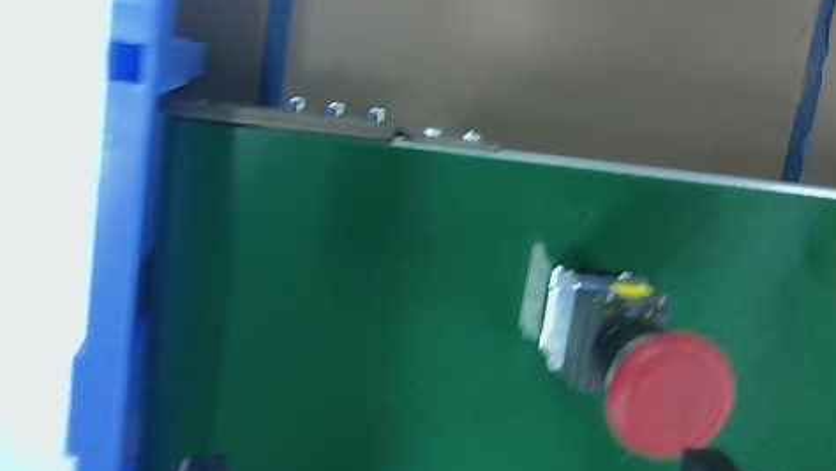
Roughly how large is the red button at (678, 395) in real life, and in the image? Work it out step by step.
Physical size ~ 3.9 cm
Opposite edges: (605, 395), (734, 395)
Apparent size = 734 - 605 = 129 px
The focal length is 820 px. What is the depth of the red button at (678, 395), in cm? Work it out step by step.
Depth = focal length * physical size / apparent size = 820 * 3.9 / 129 = 24.8 cm
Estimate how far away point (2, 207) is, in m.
0.31
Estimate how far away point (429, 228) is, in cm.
29.3
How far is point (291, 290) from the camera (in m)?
0.29
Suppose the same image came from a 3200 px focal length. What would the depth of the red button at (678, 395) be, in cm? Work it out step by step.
Depth = focal length * physical size / apparent size = 3200 * 3.9 / 129 = 96.7 cm
